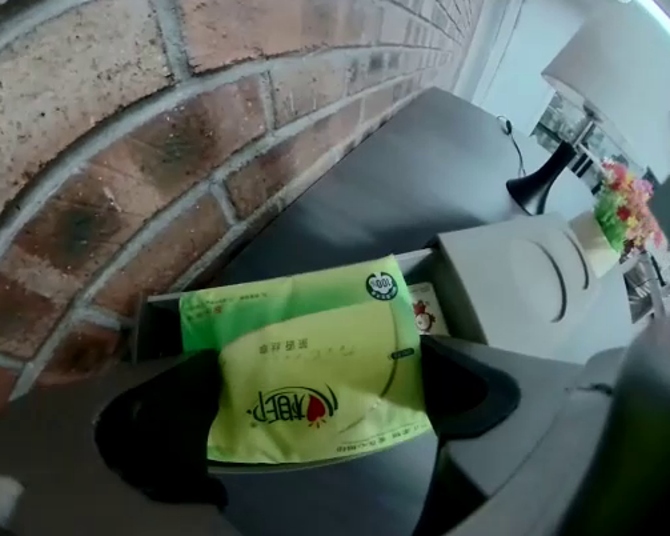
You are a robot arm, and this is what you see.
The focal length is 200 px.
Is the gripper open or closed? Open, with its fingers spread apart
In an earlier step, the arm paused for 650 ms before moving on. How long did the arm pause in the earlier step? The arm paused for 650 ms.
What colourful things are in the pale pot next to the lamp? Flowers
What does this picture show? A gripper's two black fingers are on either side of a green tissue pack at a grey box on a dark surface, with a brick wall, a lamp and colourful flowers around it.
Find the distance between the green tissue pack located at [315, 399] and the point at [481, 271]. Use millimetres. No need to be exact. 132 mm
